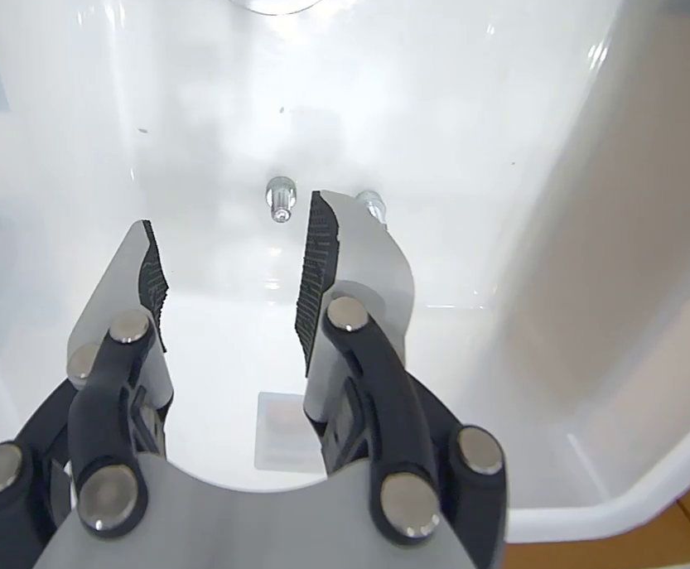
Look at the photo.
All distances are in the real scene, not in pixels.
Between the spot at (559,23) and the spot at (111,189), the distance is 17.5 cm.
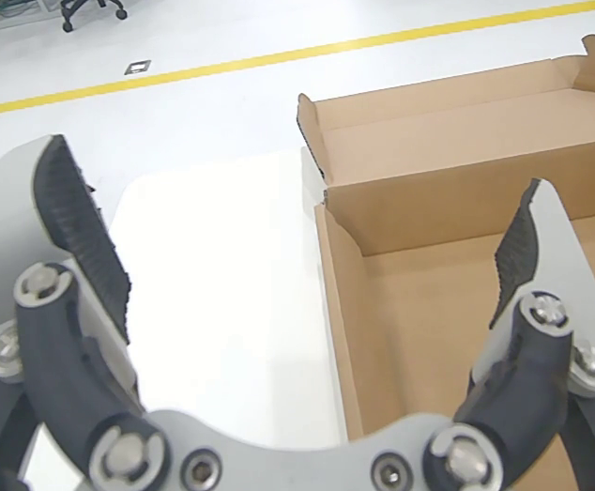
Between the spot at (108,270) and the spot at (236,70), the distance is 206.3 cm.
